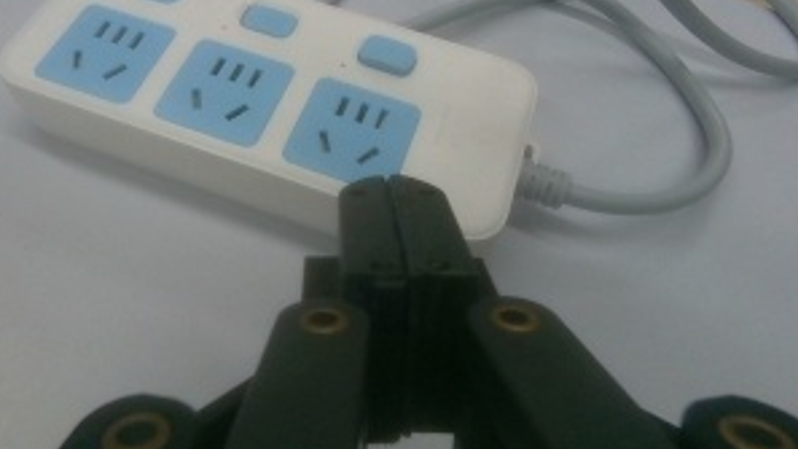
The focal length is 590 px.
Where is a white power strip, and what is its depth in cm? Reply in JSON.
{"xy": [243, 87], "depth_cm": 18.2}
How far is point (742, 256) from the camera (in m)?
0.195
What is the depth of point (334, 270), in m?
0.090
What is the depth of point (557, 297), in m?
0.185
